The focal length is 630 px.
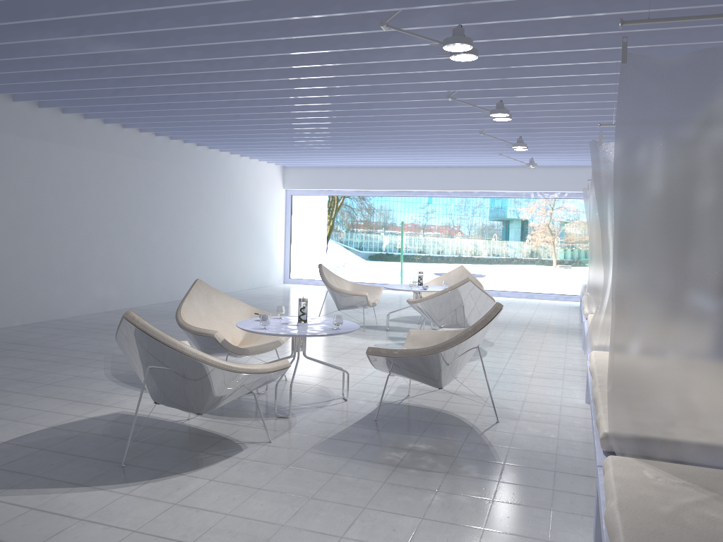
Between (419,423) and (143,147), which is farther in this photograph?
(143,147)

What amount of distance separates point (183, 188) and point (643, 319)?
852 cm

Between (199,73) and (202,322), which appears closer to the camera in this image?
(202,322)

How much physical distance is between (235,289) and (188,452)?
27.5 feet

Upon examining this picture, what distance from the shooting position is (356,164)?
40.0 feet

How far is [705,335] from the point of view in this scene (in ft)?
7.40

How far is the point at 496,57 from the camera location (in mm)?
4781

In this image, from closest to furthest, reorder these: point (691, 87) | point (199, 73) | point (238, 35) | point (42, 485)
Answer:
point (691, 87) < point (42, 485) < point (238, 35) < point (199, 73)

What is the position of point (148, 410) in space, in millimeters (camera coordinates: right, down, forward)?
(-1345, 881, 3956)

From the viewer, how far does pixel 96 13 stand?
3.85 meters

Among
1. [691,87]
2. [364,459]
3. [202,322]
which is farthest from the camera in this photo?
[202,322]

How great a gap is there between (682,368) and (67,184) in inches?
285

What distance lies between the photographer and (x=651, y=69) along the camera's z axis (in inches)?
89.7

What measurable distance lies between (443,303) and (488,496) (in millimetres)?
3493

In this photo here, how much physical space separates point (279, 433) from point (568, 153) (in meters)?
7.54

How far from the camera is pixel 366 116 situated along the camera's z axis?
24.0 ft

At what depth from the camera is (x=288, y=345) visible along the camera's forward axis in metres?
6.31

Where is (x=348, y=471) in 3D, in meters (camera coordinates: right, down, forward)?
(-0.06, 0.98, 3.06)

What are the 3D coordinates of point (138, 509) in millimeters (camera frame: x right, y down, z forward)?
(-916, 983, 2575)

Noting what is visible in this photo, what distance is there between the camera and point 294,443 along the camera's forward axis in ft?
11.3

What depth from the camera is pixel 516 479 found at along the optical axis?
302cm

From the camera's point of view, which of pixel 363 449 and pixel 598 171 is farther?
pixel 598 171

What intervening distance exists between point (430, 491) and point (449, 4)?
2.59m
